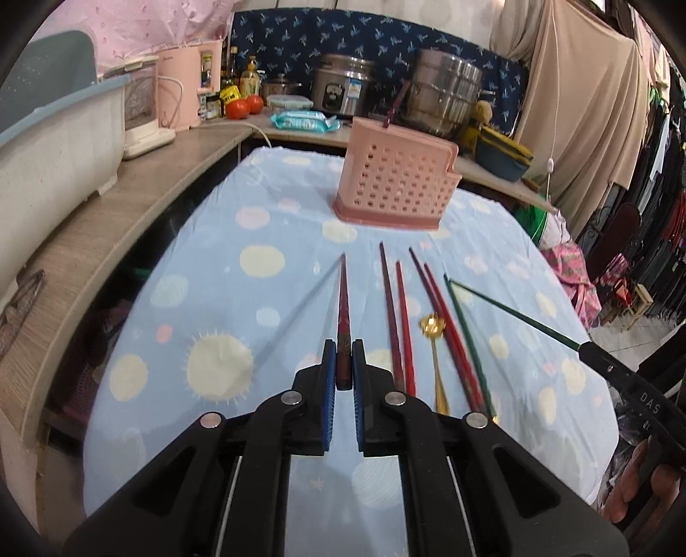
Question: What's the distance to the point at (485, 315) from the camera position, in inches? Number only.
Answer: 12.0

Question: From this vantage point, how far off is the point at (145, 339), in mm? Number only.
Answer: 193

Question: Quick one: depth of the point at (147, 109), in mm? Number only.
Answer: 379

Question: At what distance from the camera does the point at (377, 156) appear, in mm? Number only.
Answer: 318

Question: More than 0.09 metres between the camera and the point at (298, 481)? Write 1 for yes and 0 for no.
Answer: 1

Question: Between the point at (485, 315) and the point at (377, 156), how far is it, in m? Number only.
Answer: 0.251

